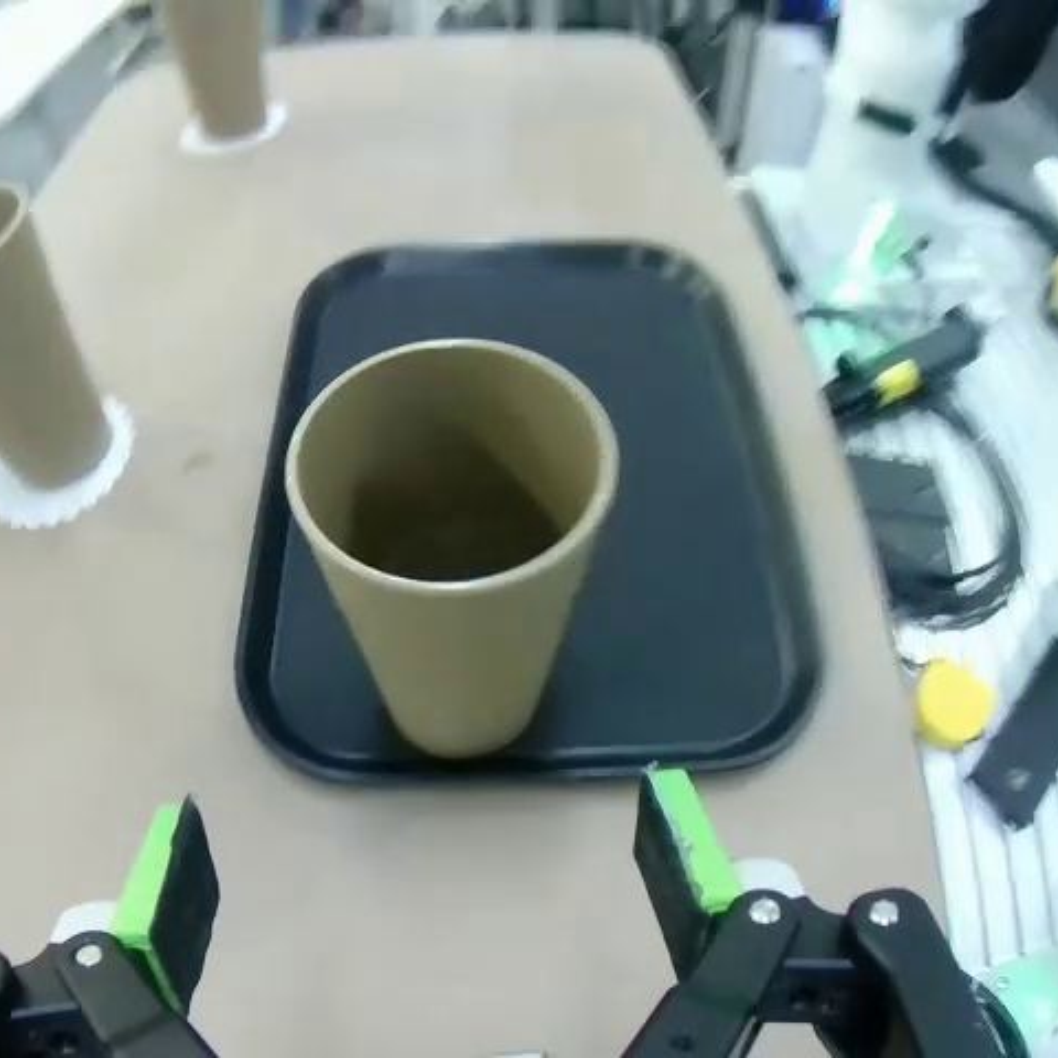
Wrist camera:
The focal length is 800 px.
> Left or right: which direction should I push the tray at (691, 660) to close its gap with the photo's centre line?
left
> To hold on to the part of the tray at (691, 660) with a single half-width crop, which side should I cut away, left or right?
left
